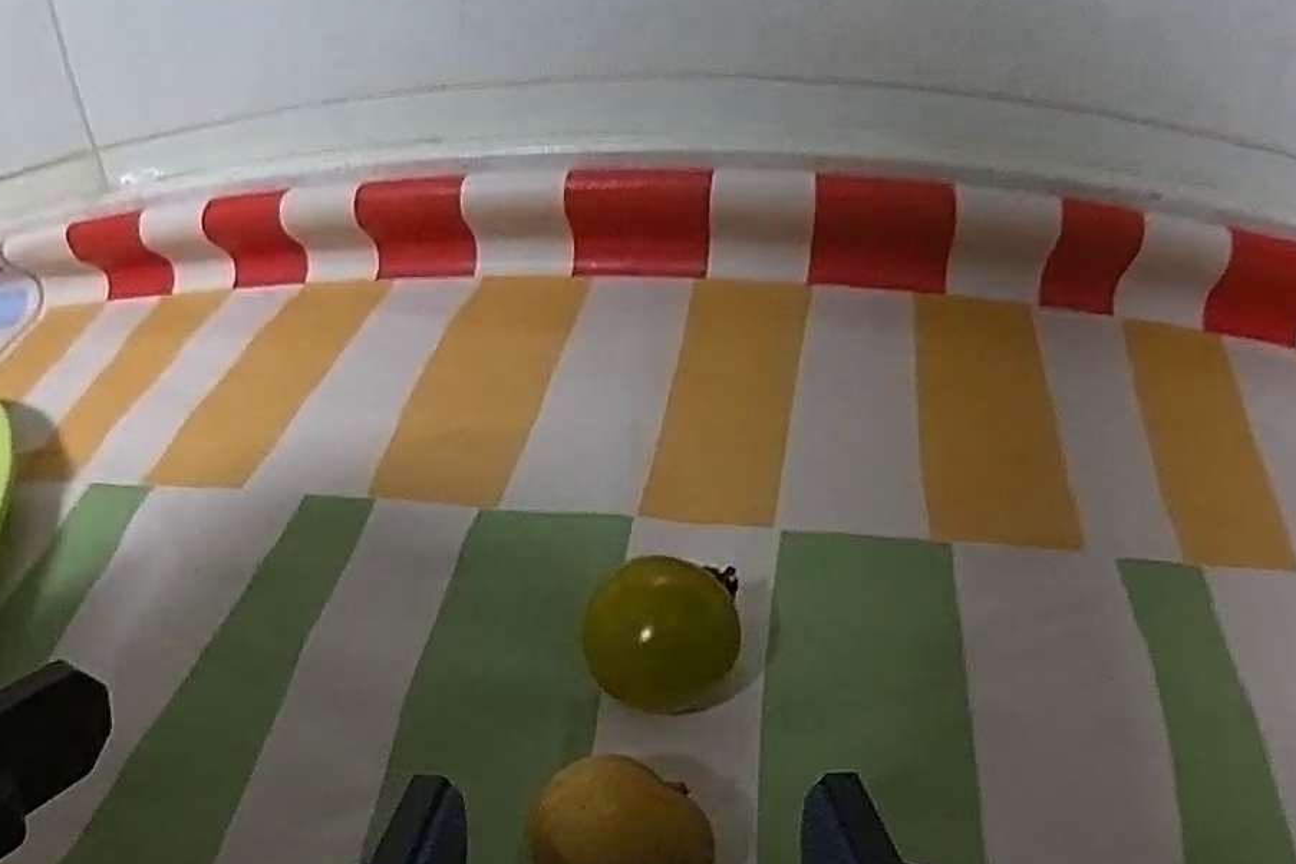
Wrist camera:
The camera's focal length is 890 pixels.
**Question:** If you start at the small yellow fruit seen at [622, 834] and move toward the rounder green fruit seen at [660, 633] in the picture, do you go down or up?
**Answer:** up

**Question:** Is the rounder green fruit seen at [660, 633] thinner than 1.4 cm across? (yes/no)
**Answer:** No.

